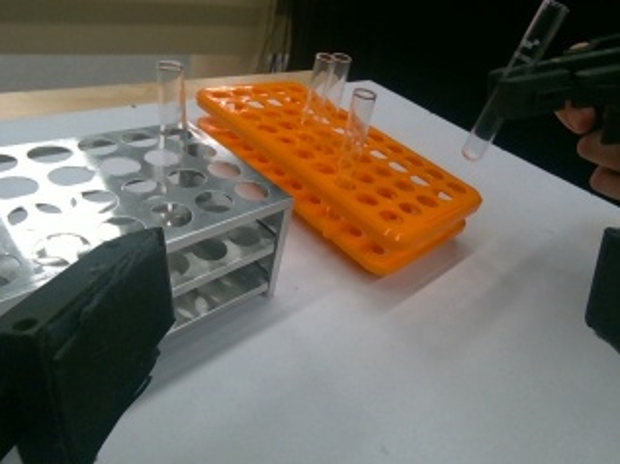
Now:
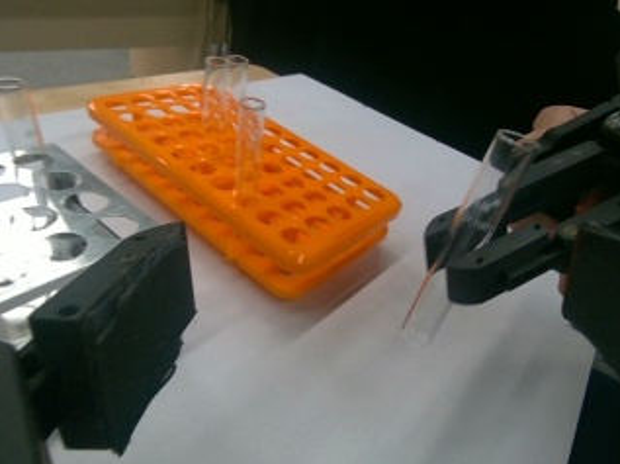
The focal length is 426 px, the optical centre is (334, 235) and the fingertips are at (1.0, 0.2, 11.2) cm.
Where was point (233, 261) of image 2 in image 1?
[329, 238]
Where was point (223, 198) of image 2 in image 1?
[326, 180]
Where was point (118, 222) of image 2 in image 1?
[239, 193]
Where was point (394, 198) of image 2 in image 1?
[475, 193]
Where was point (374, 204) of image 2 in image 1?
[457, 197]
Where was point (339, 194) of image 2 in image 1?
[424, 186]
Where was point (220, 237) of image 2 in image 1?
[315, 217]
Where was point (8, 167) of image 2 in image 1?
[158, 137]
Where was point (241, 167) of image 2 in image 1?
[340, 154]
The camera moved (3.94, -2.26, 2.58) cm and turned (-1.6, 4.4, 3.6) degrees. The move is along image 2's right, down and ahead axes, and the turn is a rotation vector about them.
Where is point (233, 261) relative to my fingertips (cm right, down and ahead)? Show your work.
In image 1: (329, 238)
Lens distortion: small
With the camera's turn undone = (329, 238) rotated by (1.6, -4.4, -3.6) degrees = (296, 227)
Parallax in x = 296 - 233 = 63 px
Pixels from centre = 296 - 334 = -38 px
Depth = (focal length * move right - pixels from centre * move ahead) / parallax = (426 * 3.94 - (-38) * 2.58) / 63 = (1678.44 - (-98.04)) / 63 = 1776.48 / 63 = 28.2 cm
Right of the camera = (x - centre x) * depth / focal length = (233 - 334) * 28.2 / 426 = -6.7 cm
Down from the camera = (y - centre y) * depth / focal length = (261 - 235) * 28.2 / 426 = 1.7 cm
Offset = (right, down, depth) - fingertips = (-6.7, 1.7, 28.2) - (1.0, 0.2, 11.2) = (-7.7, 1.5, 17.0) cm
Between the fingers? no
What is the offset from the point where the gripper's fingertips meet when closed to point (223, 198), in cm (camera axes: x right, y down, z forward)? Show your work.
In image 1: (326, 180)
Lens distortion: small
With the camera's turn undone = (326, 180) rotated by (1.6, -4.4, -3.6) degrees = (289, 169)
Parallax in x = 289 - 223 = 66 px
Pixels from centre = 289 - 334 = -45 px
Depth = (focal length * move right - pixels from centre * move ahead) / parallax = (426 * 3.94 - (-45) * 2.58) / 66 = (1678.44 - (-116.1)) / 66 = 1794.54 / 66 = 27.2 cm
Right of the camera = (x - centre x) * depth / focal length = (223 - 334) * 27.2 / 426 = -7.1 cm
Down from the camera = (y - centre y) * depth / focal length = (198 - 235) * 27.2 / 426 = -2.4 cm
Offset = (right, down, depth) - fingertips = (-7.1, -2.4, 27.2) - (1.0, 0.2, 11.2) = (-8.1, -2.6, 16.0) cm
Between the fingers? no
